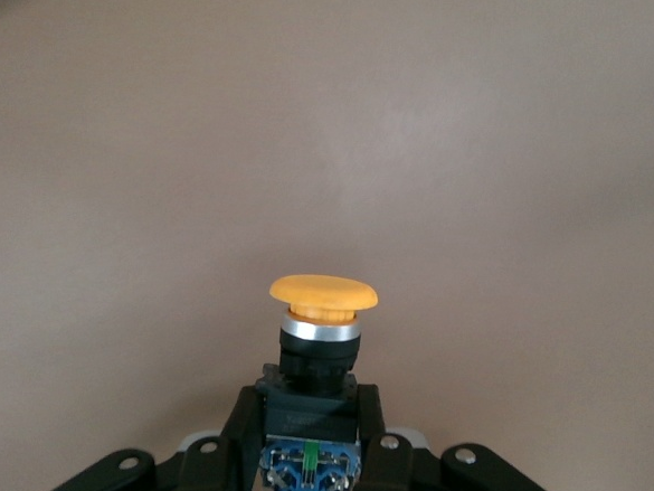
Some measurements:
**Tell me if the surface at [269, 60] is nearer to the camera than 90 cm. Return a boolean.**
True

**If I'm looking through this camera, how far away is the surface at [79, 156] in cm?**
Approximately 46.2 cm.

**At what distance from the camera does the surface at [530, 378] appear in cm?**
48.1 cm or so.

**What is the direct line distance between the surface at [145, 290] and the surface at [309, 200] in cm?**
My estimate is 20.3 cm.

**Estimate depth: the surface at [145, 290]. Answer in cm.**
The camera is 47.5 cm from the surface at [145, 290].

